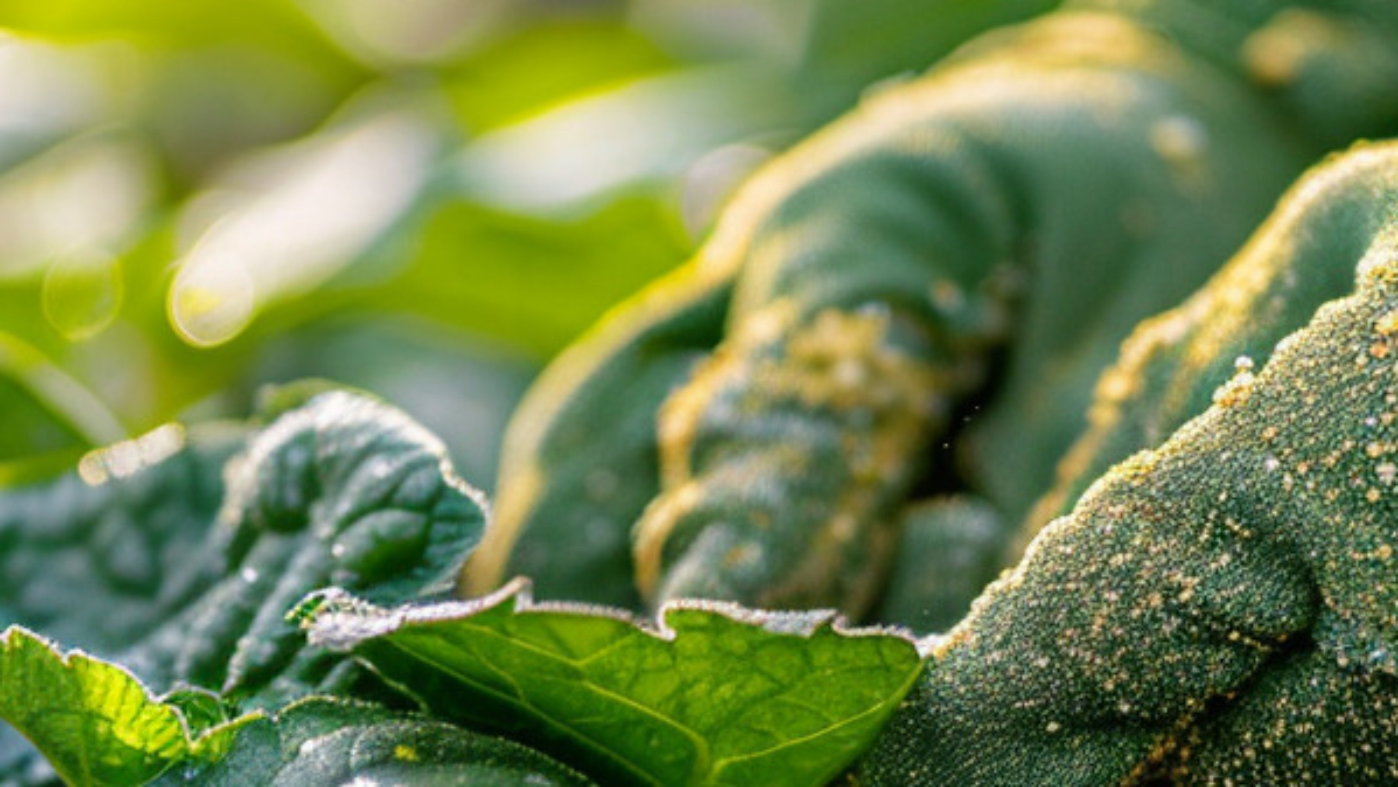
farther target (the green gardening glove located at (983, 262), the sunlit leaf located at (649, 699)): The green gardening glove.
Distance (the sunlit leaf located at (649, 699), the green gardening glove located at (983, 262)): 16.1 centimetres.
